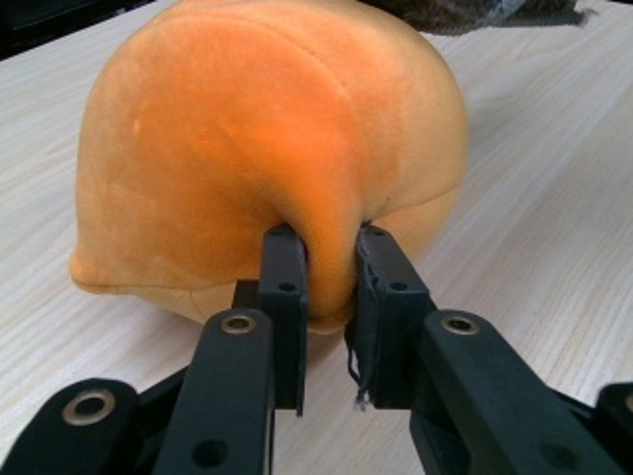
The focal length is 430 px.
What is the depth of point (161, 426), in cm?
6.5
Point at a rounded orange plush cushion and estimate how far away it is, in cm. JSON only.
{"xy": [273, 117], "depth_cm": 8.9}
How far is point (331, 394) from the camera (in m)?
0.154
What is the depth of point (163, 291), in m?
0.131
